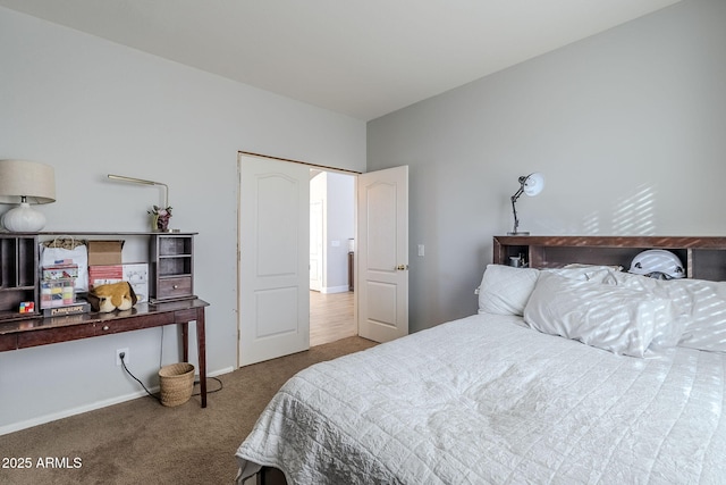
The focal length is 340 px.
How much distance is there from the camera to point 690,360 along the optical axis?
4.83 ft

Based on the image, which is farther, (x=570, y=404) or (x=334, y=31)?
(x=334, y=31)

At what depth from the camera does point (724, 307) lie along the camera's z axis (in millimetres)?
1605

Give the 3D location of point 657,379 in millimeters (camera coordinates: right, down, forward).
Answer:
(1119, 522, 1281)

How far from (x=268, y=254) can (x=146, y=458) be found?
1.88 meters

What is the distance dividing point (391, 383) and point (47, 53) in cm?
305

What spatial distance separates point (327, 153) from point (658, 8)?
2889 mm

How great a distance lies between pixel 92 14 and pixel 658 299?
146 inches

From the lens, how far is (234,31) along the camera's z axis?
7.76ft

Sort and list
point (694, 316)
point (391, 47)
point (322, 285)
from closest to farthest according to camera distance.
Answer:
point (694, 316)
point (391, 47)
point (322, 285)

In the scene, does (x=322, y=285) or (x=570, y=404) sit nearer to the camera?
(x=570, y=404)

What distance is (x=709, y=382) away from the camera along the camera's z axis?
4.10 feet

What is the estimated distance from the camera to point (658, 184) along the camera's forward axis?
2.16 m

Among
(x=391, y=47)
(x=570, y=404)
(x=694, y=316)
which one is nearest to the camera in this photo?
(x=570, y=404)

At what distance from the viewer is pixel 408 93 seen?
3408mm

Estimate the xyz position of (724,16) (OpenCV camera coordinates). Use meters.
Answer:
(2.08, -1.30, 1.95)

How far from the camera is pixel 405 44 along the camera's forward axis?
8.30ft

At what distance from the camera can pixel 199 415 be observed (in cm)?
236

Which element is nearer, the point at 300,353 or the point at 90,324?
the point at 90,324

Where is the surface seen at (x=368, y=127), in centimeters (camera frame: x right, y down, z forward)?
(6, -144, 424)

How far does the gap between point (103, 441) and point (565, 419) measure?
252cm

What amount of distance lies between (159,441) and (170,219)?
1615mm

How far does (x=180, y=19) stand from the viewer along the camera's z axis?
2.25 meters
